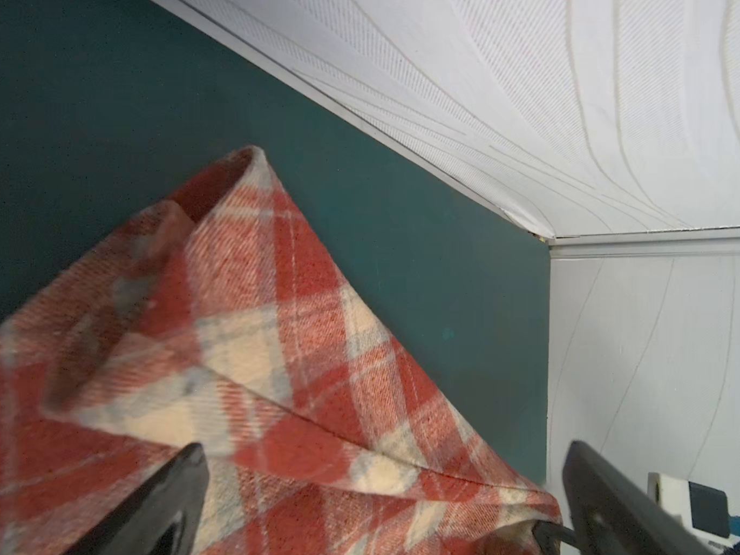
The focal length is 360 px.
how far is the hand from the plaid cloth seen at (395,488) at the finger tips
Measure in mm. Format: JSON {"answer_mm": 157}
